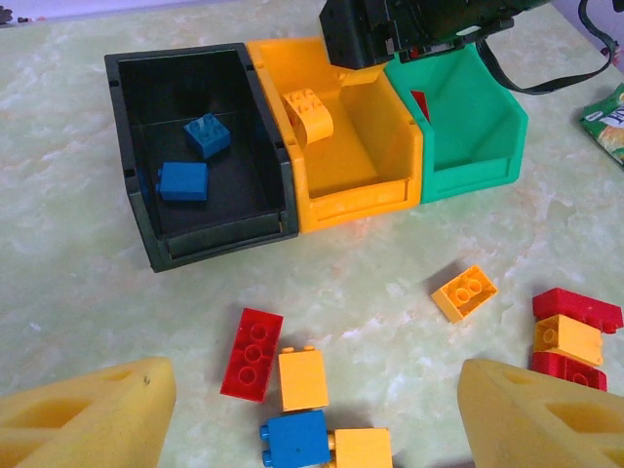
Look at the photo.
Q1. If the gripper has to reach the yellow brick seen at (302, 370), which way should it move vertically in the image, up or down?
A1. down

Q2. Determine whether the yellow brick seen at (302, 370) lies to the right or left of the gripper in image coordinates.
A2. left

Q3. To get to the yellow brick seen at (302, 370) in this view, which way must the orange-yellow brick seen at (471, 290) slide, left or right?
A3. left

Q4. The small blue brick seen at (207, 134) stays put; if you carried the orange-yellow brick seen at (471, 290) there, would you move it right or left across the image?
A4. left

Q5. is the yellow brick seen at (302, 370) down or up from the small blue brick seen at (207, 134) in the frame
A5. down

